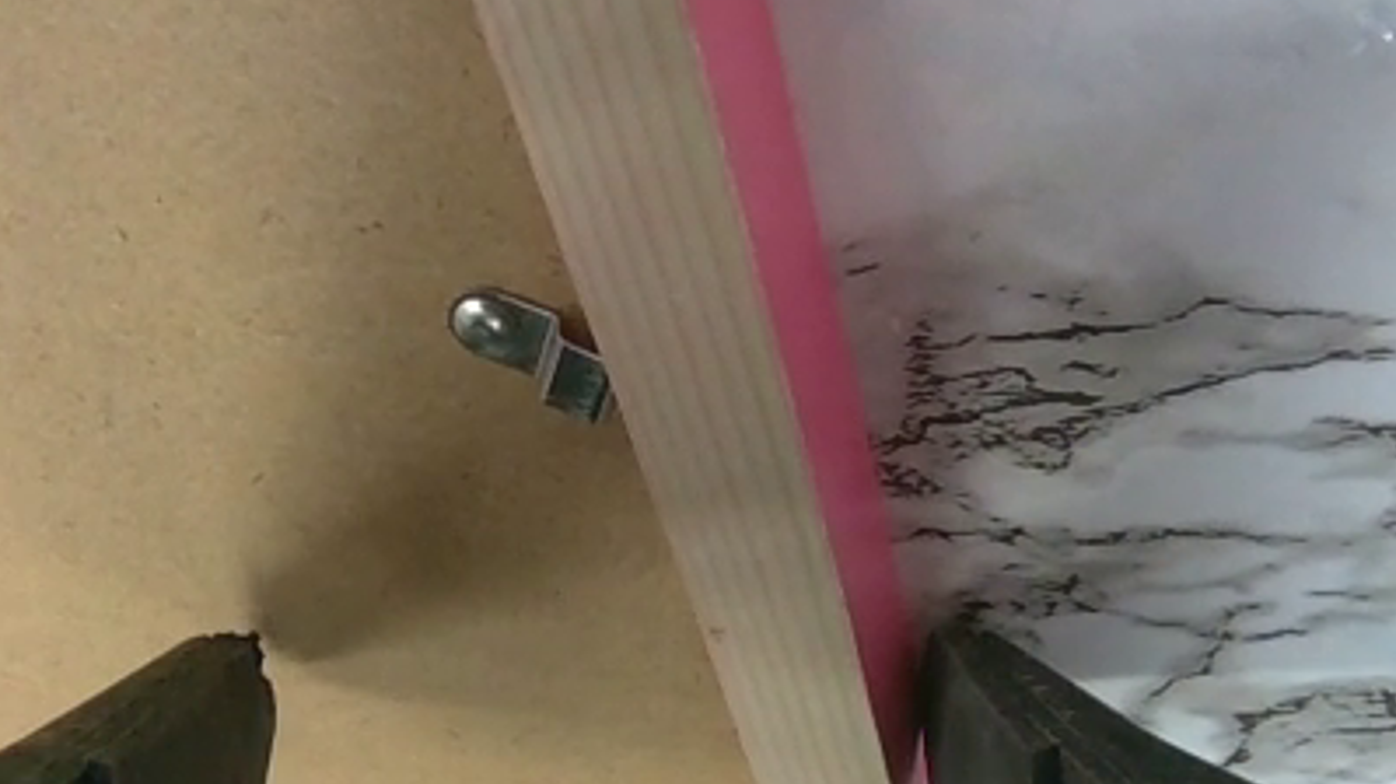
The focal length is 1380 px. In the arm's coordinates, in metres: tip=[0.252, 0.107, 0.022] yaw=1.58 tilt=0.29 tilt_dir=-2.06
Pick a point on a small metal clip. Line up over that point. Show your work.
Small metal clip: pixel (505, 327)
Spot straight below the gripper: (600, 647)
Error right in the picture ≈ -0.008 m
Error up in the picture ≈ 0.043 m
Picture right, in the arm's axes = (cos(yaw), sin(yaw)) = (cos(1.58), sin(1.58)) = (-0.009, 1.000)
Picture up, in the arm's axes = (-sin(yaw), cos(yaw)) = (-1.000, -0.009)
Move = error right × picture right + error up × picture up = -0.008 × (-0.009, 1.000) + 0.043 × (-1.000, -0.009) = (-0.043, -0.008) m
Goal = tip + move = (0.252, 0.107) + (-0.043, -0.008) = (0.209, 0.099) m
Length of the move = √((-0.043)² + (-0.008)²) = 0.044 m
Already lined up (within 0.02 m)? 0.044 ≥ 0.02, so no
